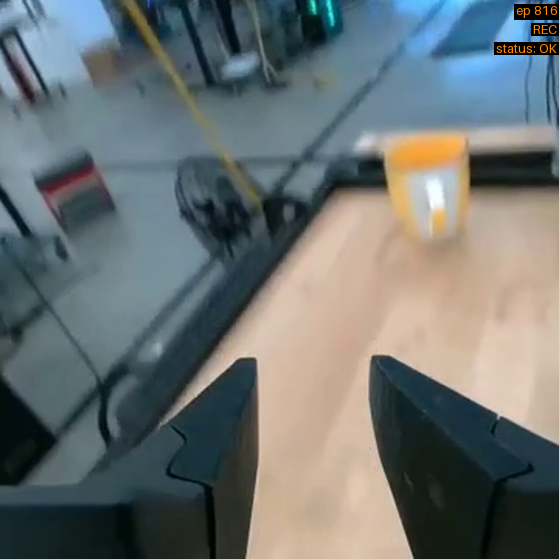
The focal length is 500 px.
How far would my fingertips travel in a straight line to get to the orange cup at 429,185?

445mm

